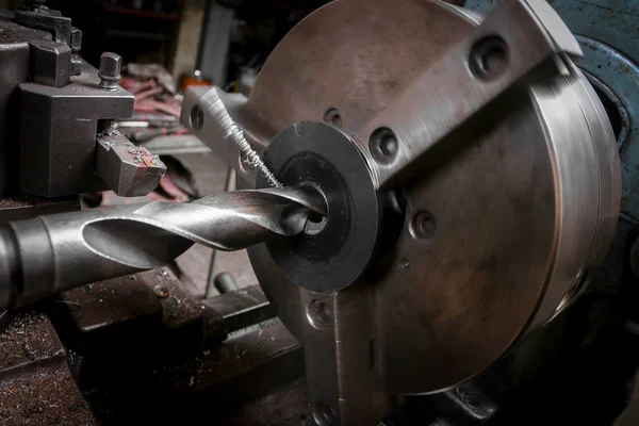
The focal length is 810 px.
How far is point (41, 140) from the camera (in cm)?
67.6
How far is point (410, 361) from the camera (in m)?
0.674
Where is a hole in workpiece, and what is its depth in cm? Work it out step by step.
Location: (315, 216)
Edge pixels: (315, 234), (316, 184)
Size in pixels = √((316 − 315)² + (234 − 184)²) = 50 px
True size ≈ 4.2 cm
Distance from the camera = focal length × true size / size in pixels = 810 × 4.2 / 50 = 68.0 cm
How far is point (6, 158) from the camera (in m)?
0.691
